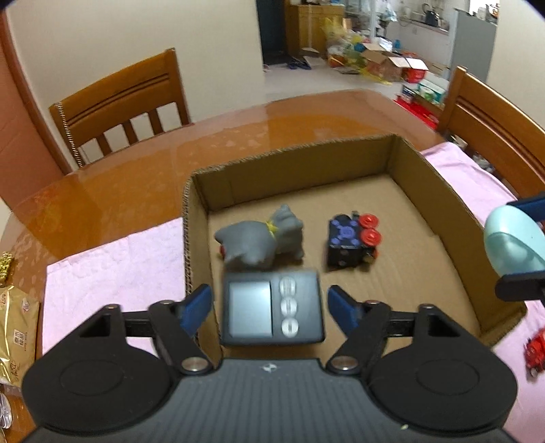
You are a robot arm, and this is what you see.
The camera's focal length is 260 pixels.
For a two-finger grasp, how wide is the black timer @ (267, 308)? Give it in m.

~0.057 m

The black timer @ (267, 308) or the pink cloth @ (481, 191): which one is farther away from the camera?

the pink cloth

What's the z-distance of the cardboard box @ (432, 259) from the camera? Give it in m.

~0.224 m

